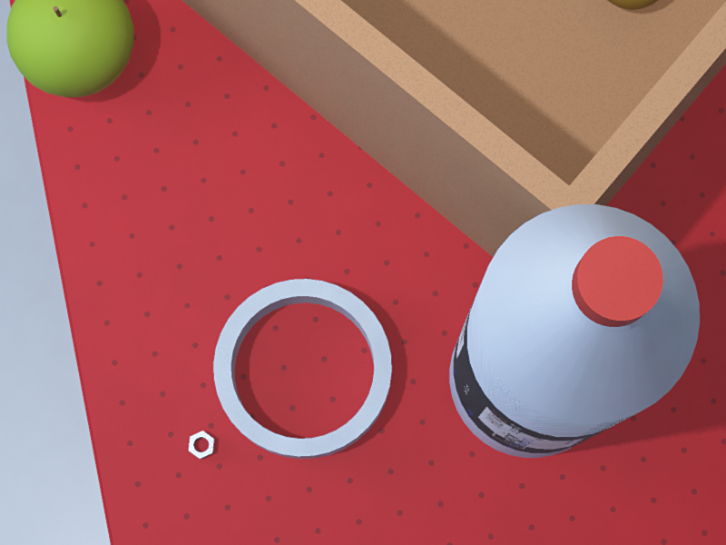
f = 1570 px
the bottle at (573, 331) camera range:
58cm.
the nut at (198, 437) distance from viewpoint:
84cm.
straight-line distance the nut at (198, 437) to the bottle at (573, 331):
32cm.
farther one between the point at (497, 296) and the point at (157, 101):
The point at (157, 101).
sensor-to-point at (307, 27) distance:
74cm.
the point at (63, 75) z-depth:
83cm.
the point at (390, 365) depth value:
83cm.
